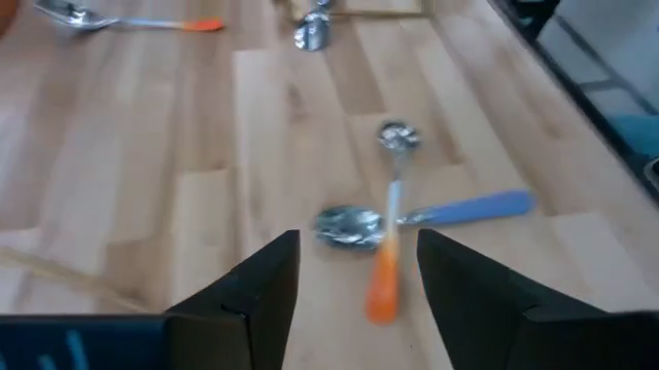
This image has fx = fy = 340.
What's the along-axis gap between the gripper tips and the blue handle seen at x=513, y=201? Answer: about 12.7cm
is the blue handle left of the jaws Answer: no
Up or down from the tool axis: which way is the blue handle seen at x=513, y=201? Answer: down
